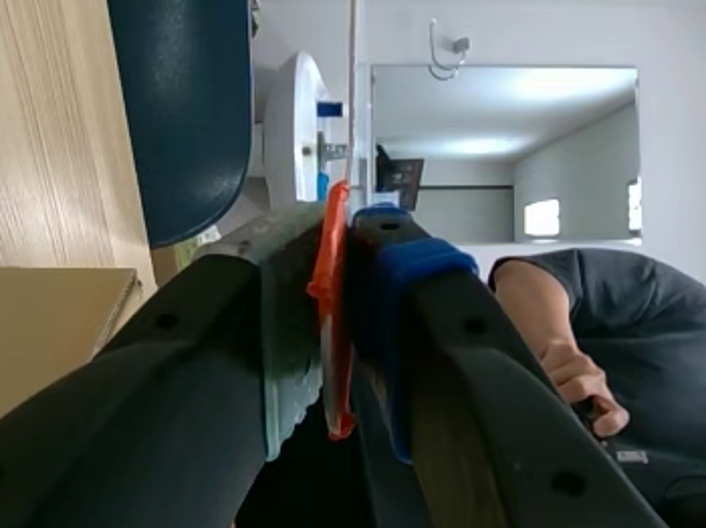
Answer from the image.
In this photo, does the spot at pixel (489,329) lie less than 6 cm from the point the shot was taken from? no
